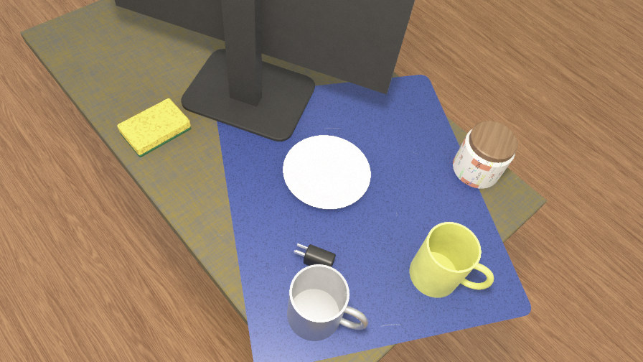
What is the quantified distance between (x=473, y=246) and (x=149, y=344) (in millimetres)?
1188

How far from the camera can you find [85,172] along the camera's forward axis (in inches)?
73.49

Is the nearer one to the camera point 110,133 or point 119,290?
point 110,133

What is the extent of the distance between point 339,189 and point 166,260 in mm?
1040

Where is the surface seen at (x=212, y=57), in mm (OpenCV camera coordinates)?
(-216, -245, 1003)

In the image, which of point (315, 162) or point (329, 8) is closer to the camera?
point (329, 8)

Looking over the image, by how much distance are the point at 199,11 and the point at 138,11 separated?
133 mm

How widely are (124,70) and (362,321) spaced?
2.173 feet

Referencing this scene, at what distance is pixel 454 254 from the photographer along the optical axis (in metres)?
0.801

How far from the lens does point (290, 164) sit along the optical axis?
87.9 centimetres

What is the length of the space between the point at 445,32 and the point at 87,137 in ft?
5.532

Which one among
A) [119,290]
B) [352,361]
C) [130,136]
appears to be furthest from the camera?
[119,290]

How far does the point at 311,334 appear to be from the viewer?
708 mm

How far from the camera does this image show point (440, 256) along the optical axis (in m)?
0.823

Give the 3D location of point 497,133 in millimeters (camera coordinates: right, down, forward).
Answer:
(298, -81, 855)

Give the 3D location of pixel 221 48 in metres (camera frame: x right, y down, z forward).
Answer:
(-0.204, -0.270, 1.032)

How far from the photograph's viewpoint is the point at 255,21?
781mm

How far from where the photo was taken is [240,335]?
63.13 inches

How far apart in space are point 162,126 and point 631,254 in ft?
5.898

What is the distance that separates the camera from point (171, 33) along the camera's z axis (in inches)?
41.02

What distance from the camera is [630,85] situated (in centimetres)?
239.1

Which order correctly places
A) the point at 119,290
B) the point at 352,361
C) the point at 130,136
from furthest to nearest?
the point at 119,290
the point at 130,136
the point at 352,361
